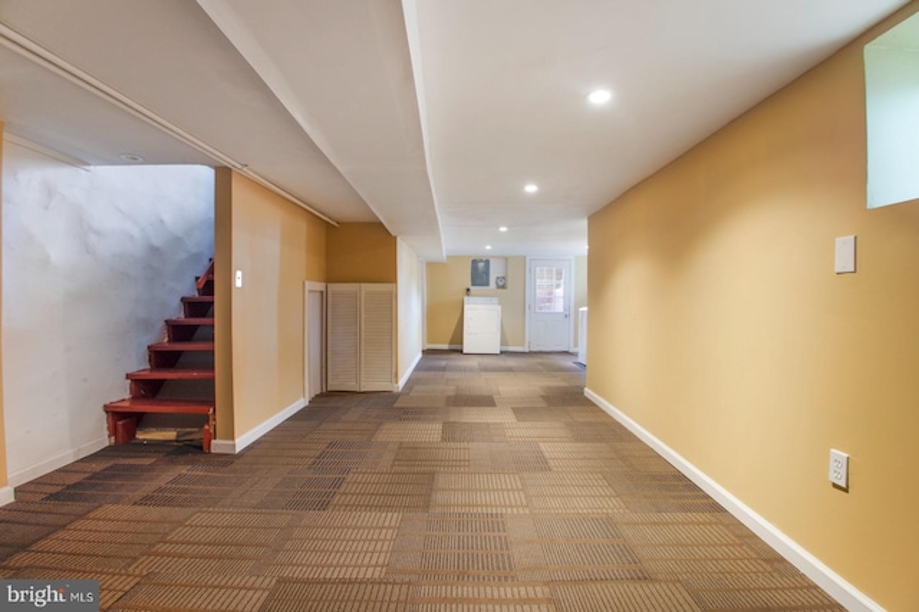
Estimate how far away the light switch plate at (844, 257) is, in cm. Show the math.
Endpoints: (845, 235), (845, 274)
Real span: about 15.4 cm
Span in pixels = 274 - 235 = 39 px
Focal length: about 360 px
Depth = focal length * real span / span in pixels = 360 * 15.4 / 39 = 142.2 cm
